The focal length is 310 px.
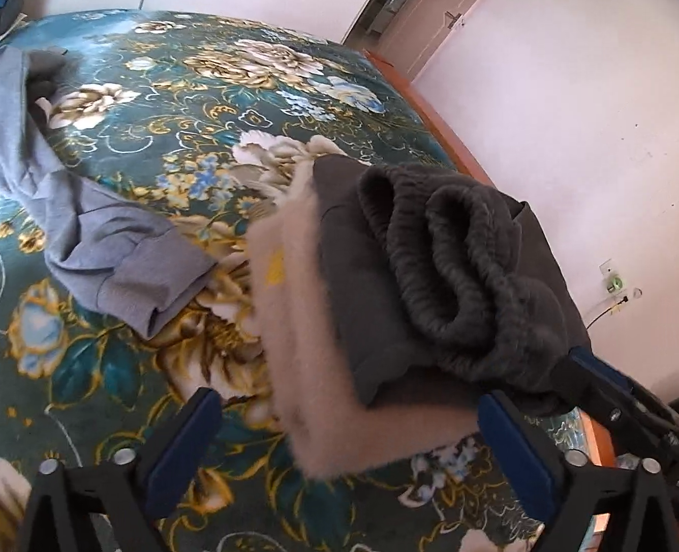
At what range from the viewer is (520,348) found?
12.3 cm

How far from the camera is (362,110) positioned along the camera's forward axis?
650 mm

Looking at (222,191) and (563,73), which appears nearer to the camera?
(222,191)

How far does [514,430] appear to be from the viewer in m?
0.08

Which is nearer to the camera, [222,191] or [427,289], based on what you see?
[427,289]

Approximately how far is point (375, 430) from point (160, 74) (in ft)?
2.14

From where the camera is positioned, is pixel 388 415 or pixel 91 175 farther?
pixel 91 175

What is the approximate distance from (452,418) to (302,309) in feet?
0.37

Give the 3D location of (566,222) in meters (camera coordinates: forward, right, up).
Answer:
(1.362, 1.228, 0.317)

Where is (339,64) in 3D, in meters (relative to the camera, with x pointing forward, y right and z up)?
(0.830, -0.005, 0.674)

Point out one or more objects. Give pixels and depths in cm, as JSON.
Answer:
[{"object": "grey-blue garment", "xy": [103, 246], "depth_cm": 19.9}, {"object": "big teal floral bedspread", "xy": [103, 378], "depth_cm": 17.8}]

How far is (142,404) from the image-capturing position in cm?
18.3

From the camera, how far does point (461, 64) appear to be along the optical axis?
1894mm

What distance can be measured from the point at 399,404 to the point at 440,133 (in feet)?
2.71

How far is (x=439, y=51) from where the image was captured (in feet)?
6.70

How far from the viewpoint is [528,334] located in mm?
127

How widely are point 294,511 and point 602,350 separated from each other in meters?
1.64

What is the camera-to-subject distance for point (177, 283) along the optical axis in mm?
234
